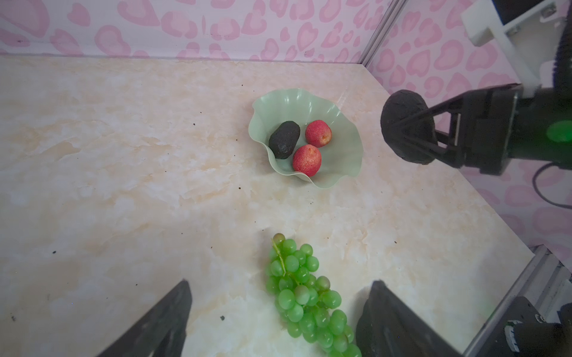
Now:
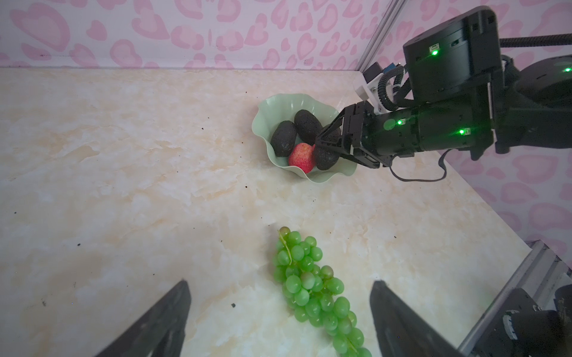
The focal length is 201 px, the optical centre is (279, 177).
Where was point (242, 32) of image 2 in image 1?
[238, 20]
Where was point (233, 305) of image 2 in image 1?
[222, 318]
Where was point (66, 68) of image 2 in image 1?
[46, 56]
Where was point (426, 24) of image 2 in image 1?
[434, 15]
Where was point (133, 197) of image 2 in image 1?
[116, 199]
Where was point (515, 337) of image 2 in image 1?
[517, 350]
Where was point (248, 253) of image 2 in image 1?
[239, 260]
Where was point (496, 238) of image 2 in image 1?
[498, 242]
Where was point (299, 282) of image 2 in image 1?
[293, 297]
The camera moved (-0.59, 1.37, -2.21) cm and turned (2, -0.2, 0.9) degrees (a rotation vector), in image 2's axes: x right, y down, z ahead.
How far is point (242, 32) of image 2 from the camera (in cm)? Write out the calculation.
In image 1: (238, 20)
Lens distortion: small, but non-square pixels can throw off triangulation
Depth by eye ≈ 53.1 cm
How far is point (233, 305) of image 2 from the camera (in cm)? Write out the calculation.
In image 1: (222, 318)
Lens distortion: small, but non-square pixels can throw off triangulation
Depth by eye ≈ 26.2 cm
